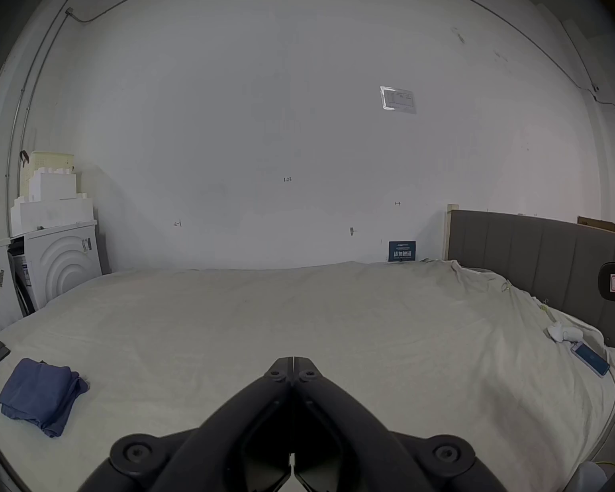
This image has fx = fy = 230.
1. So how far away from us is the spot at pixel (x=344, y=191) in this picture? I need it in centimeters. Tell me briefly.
From the lens, the spot at pixel (x=344, y=191) is about 118.2cm away.
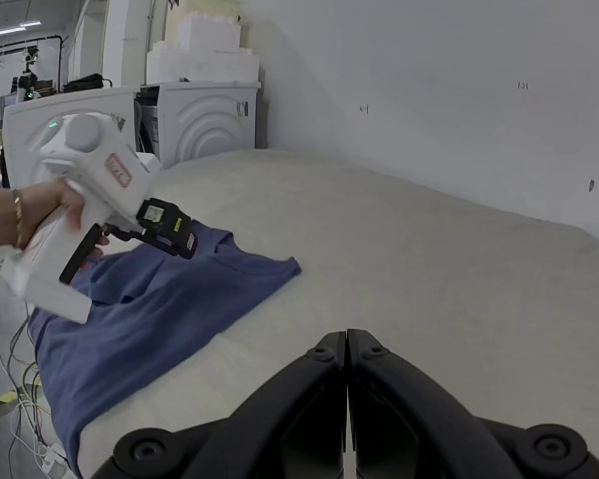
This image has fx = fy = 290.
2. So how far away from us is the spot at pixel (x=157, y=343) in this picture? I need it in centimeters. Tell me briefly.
From the lens, the spot at pixel (x=157, y=343) is about 33.1cm away.
